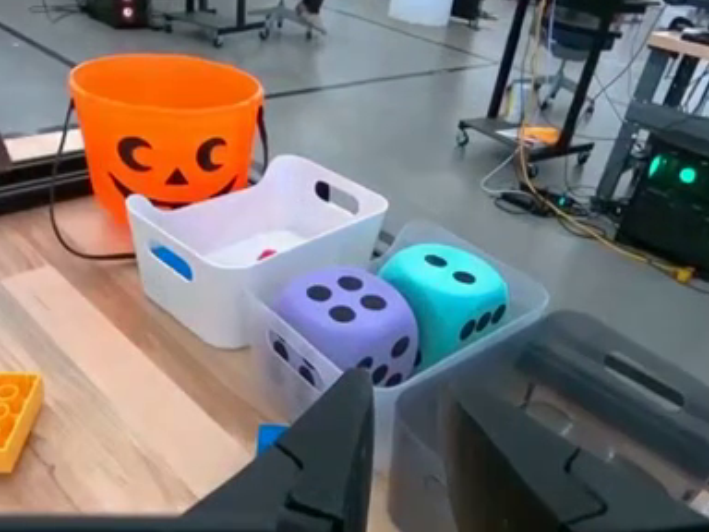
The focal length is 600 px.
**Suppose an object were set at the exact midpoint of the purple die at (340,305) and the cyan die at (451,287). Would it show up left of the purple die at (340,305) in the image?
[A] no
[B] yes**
[A]

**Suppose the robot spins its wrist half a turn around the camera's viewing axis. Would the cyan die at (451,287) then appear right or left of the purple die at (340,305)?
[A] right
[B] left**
[B]

